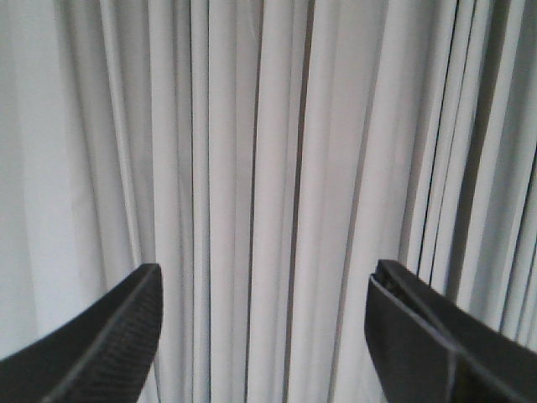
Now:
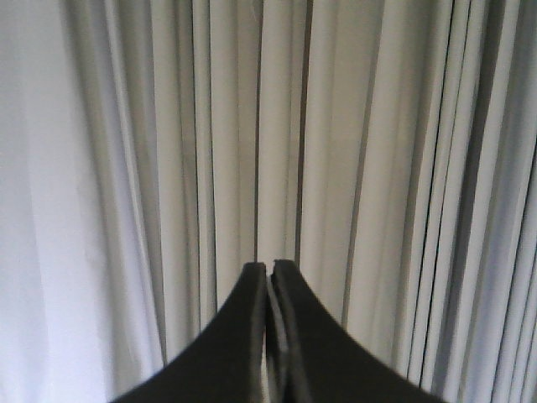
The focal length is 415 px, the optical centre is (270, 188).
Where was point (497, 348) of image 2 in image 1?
hidden
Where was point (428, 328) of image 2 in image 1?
hidden
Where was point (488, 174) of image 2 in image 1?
[489, 183]
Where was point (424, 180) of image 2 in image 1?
[424, 190]
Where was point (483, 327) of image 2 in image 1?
hidden
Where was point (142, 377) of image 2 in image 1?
hidden
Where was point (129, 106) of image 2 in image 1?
[124, 121]
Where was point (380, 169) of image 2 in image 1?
[380, 180]
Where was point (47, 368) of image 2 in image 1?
hidden
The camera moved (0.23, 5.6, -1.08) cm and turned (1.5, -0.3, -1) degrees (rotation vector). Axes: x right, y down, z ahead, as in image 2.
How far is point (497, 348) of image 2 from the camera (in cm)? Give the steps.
In image 1: hidden, so can't triangulate
Estimated depth: about 110.7 cm
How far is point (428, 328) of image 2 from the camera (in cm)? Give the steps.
In image 1: hidden, so can't triangulate
Estimated depth: about 108.6 cm
